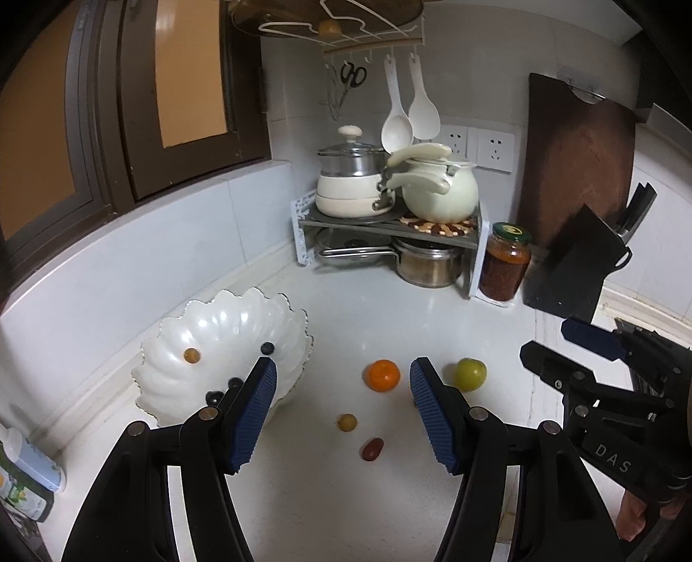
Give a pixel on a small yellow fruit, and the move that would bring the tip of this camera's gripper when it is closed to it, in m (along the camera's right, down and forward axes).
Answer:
(347,422), offset (0.006, 0.118, 0.161)

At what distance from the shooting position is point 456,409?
0.07m

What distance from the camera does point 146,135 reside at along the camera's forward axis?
1.033 ft

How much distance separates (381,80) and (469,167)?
25.2 centimetres

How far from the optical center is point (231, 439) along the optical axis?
0.06 metres

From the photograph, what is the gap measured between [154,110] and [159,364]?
45.2 cm

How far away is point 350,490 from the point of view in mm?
233

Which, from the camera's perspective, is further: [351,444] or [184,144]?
[184,144]

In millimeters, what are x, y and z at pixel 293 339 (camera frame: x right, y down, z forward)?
(-74, 68, 386)

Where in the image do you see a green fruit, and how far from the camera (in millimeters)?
(470, 374), 305 millimeters

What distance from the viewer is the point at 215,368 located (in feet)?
1.24

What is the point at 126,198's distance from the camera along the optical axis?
1.089ft

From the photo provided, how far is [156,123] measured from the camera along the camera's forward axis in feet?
1.06

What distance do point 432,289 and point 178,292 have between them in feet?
1.65

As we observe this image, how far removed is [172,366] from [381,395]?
33.1 centimetres

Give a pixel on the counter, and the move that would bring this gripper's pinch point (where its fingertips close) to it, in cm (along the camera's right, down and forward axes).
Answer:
[346, 497], offset (0.5, 18.6, 9.5)

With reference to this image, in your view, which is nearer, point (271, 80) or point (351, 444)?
point (351, 444)

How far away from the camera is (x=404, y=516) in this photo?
200 mm

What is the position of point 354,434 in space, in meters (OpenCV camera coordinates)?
(0.014, 0.172, 0.292)

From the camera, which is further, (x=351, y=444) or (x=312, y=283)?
(x=312, y=283)

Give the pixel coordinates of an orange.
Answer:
[383, 375]
